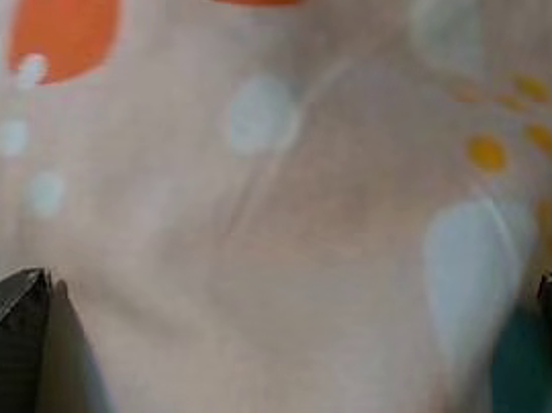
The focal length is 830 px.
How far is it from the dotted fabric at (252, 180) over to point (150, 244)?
Somewhere around 1.7 cm.
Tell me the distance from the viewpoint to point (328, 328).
Looks like 10.2 cm.
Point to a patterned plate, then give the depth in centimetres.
There isn't a patterned plate in this view.
